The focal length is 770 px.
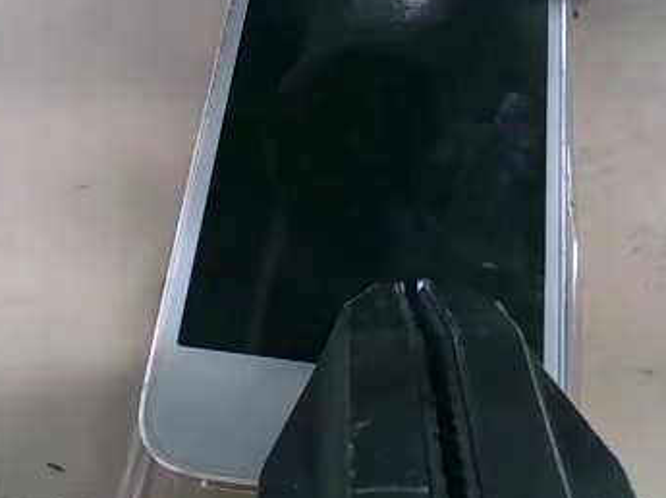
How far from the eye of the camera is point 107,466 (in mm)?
101

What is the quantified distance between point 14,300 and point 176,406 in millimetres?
35

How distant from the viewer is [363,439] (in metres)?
0.063

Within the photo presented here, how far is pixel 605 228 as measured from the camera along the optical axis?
115 mm

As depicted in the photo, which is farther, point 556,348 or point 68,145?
point 68,145

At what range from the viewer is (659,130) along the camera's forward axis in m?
0.124

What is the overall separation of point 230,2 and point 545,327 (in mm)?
78

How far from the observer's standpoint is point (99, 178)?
0.125 metres

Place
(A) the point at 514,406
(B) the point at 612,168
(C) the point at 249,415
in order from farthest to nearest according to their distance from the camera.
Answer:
1. (B) the point at 612,168
2. (C) the point at 249,415
3. (A) the point at 514,406

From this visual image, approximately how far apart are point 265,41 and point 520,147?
46mm

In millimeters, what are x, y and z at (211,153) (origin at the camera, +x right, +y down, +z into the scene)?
(-19, -15, 118)

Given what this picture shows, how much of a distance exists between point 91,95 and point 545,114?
3.04 inches

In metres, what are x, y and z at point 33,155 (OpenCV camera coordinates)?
(-0.050, -0.016, 0.128)

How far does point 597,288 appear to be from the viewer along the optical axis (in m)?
0.110

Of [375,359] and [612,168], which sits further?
[612,168]

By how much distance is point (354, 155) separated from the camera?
11.8 centimetres

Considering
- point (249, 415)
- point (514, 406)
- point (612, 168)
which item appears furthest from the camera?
point (612, 168)

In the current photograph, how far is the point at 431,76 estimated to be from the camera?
126 mm

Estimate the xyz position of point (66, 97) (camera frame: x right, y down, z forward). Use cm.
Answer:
(-4.6, -2.6, 13.4)

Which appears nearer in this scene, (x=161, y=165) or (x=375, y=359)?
(x=375, y=359)

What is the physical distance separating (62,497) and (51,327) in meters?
0.025

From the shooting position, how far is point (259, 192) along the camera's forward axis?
0.115 meters
